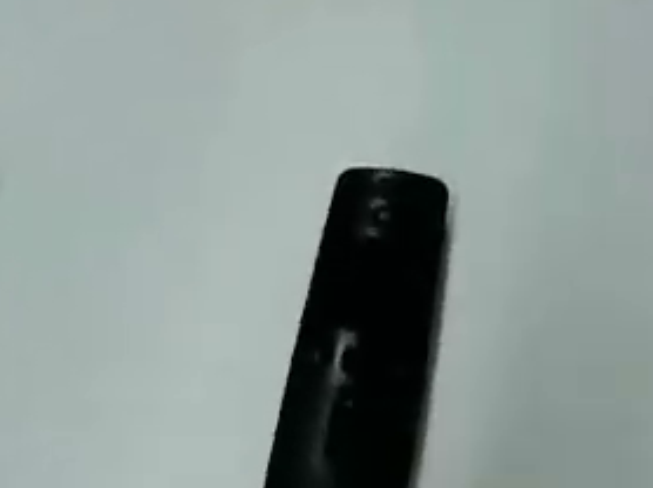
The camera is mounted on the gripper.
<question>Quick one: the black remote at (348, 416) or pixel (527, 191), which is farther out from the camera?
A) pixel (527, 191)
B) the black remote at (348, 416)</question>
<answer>A</answer>
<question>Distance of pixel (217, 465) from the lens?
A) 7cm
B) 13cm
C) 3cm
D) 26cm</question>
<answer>B</answer>
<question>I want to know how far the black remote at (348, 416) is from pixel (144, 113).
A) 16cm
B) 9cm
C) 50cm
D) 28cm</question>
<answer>A</answer>
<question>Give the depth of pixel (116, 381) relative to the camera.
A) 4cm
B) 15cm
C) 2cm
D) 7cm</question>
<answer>B</answer>
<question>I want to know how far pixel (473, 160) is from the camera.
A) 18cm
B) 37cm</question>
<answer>A</answer>
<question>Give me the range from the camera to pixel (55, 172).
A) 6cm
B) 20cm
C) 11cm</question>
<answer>B</answer>
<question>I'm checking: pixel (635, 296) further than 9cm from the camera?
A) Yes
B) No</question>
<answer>A</answer>
